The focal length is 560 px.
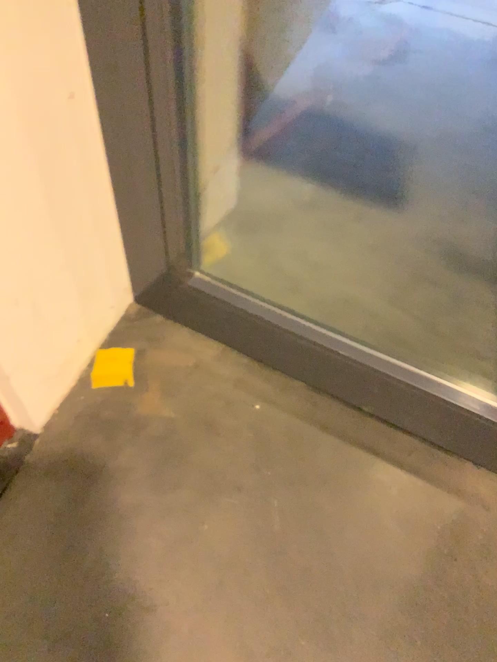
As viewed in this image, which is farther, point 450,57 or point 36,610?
point 450,57

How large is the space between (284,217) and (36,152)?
1041 millimetres

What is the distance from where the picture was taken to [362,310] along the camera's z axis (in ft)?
5.54

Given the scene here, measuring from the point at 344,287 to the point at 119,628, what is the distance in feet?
3.65

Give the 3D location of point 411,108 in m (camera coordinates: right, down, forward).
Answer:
(0.70, -0.92, 2.39)

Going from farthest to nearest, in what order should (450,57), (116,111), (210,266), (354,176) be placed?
(450,57) → (354,176) → (210,266) → (116,111)

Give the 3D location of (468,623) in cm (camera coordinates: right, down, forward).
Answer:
(46, 63, 117)

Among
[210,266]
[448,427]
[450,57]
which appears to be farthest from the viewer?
[450,57]

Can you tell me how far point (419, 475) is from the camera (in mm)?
1356

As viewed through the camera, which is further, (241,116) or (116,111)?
(241,116)

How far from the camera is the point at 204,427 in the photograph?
142cm

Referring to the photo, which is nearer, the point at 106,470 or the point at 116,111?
the point at 116,111

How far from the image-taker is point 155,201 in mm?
1290

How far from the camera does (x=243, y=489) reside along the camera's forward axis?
1316 millimetres

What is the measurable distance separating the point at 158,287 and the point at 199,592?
78 cm

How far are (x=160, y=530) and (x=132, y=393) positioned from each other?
37 centimetres

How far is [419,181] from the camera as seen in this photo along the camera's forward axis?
209 cm

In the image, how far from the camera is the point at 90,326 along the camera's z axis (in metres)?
1.46

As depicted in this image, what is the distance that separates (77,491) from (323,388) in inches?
25.9

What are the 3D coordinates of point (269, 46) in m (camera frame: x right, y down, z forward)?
(0.09, -1.15, 2.30)

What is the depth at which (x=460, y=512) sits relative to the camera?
131cm

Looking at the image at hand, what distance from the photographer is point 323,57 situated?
2.58 meters

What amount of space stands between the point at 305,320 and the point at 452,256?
748mm
